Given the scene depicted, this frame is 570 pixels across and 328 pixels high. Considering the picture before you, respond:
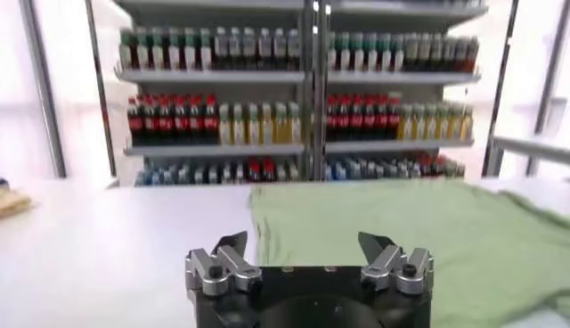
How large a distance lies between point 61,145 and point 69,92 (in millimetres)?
358

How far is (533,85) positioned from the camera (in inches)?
87.55

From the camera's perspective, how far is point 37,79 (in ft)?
5.663

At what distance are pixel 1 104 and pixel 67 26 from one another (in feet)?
1.968

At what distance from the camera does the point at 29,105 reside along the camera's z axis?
1.755 meters

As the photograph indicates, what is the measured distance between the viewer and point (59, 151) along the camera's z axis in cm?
190.2

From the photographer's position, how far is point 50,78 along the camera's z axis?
1.776 meters

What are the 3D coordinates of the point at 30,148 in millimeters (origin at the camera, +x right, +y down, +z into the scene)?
(-1635, -118, 1841)

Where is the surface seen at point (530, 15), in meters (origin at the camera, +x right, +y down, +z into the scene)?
(1.715, -1.068, 2.050)

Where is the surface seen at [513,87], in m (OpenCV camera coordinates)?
(1.734, -0.607, 2.222)

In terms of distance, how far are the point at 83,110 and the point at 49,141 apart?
0.923 ft

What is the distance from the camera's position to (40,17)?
1.685 meters

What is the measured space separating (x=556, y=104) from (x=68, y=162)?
140.58 inches

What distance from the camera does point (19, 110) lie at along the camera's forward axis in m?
1.746

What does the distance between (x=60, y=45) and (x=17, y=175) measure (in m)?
0.889

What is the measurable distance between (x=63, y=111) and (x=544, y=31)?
3365 millimetres

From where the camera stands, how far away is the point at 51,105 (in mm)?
1802

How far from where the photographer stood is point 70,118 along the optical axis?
6.200ft
